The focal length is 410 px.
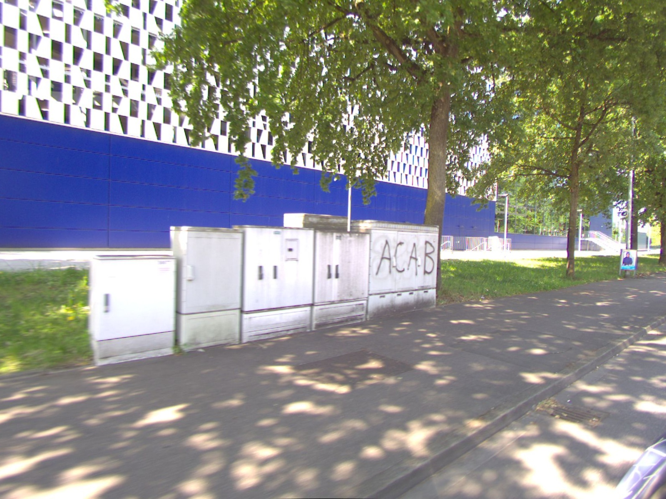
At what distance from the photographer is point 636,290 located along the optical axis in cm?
1297

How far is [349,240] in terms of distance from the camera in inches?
256

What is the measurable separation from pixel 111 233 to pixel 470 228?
30191 millimetres

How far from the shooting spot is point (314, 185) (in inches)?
990

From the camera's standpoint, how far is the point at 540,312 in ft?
26.8

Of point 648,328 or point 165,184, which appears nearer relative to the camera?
point 648,328

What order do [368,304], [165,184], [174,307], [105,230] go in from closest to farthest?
[174,307]
[368,304]
[105,230]
[165,184]

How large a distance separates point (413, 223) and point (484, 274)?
859 centimetres

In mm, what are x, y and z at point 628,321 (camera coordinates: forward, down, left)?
(7678, 1278, -5433)

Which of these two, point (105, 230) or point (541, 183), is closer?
point (105, 230)

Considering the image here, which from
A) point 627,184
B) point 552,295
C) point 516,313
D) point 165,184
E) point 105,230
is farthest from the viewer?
point 627,184

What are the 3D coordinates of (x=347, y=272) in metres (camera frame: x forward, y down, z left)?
(6.47, 0.35, -0.22)

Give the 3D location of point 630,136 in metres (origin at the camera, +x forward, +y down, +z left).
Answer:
(16.31, -4.28, -11.71)

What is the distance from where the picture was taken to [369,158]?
13516 mm

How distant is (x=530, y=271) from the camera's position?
17582mm

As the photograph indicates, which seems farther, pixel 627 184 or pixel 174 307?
pixel 627 184

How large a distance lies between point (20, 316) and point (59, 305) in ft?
1.60

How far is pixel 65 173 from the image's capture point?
16315 millimetres

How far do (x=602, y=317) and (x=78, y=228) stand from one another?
17.9 meters

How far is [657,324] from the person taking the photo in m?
7.79

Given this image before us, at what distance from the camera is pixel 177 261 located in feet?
16.0

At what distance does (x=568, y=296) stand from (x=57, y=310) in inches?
446

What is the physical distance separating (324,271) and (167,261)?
2.35 meters
